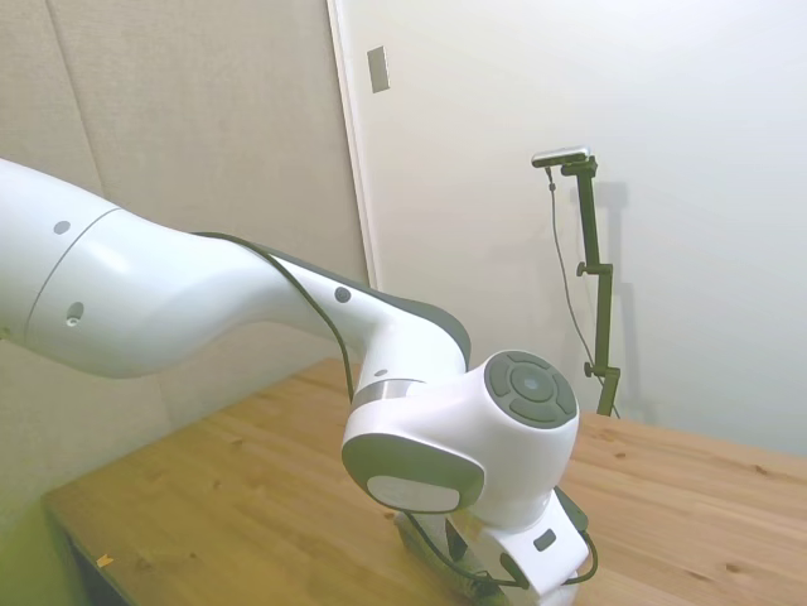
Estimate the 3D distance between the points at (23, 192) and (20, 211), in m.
0.015
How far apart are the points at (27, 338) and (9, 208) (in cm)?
7.8
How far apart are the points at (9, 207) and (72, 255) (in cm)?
4.2
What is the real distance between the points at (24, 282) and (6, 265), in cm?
1.3
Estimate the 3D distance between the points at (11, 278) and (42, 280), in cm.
1.5
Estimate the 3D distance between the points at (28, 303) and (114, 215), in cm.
7.6
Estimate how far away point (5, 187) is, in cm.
29.3
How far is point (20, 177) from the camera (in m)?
0.303
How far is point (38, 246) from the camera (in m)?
0.286
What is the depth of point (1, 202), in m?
0.287
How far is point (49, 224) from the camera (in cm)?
29.2
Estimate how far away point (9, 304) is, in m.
0.288
